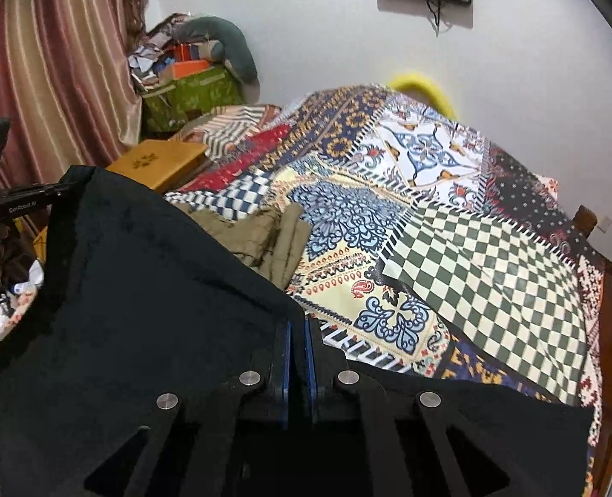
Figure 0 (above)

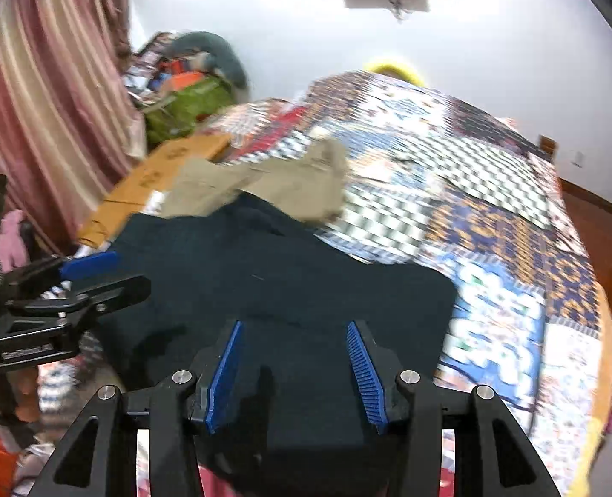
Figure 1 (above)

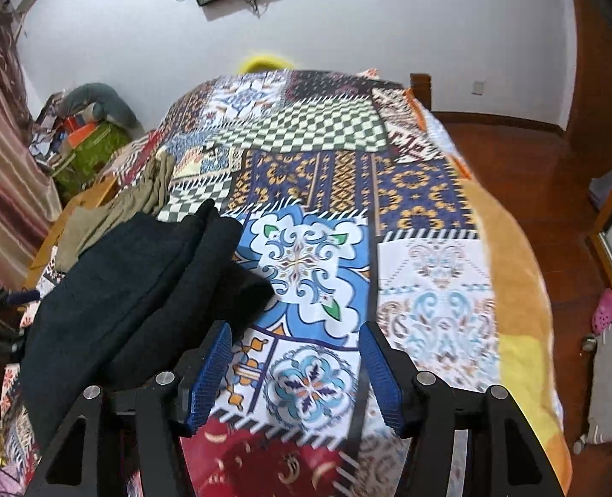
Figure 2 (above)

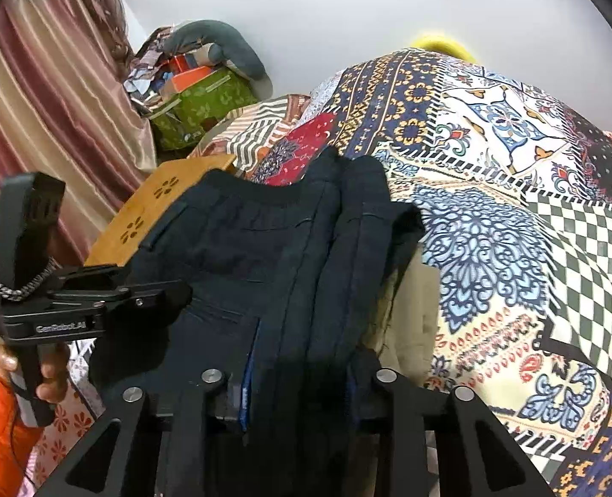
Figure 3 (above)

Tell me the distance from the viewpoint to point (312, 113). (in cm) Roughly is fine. 42 cm or so.
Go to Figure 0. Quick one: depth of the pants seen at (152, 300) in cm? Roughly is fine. Its depth is about 14 cm.
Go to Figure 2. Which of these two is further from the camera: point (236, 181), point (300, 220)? The farther one is point (236, 181).
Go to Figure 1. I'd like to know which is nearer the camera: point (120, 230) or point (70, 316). point (70, 316)
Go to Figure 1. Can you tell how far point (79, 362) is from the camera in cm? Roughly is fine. It's 21 cm away.
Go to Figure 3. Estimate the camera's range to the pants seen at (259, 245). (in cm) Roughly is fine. That's 17 cm.
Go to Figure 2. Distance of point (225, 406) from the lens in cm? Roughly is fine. 14 cm, roughly.
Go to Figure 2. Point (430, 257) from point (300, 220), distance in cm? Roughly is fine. About 12 cm apart.
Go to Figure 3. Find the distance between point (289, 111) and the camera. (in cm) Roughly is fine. Approximately 69 cm.
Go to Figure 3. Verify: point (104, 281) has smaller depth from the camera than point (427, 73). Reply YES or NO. YES
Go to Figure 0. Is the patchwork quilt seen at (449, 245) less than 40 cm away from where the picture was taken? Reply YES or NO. YES
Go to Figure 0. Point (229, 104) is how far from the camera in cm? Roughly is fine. I'd estimate 136 cm.
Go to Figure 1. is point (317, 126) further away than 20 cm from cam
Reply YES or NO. YES
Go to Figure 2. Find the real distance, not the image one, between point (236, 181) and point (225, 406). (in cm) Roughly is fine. Somewhere around 27 cm.
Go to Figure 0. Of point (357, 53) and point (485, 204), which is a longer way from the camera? Point (357, 53) is more distant.
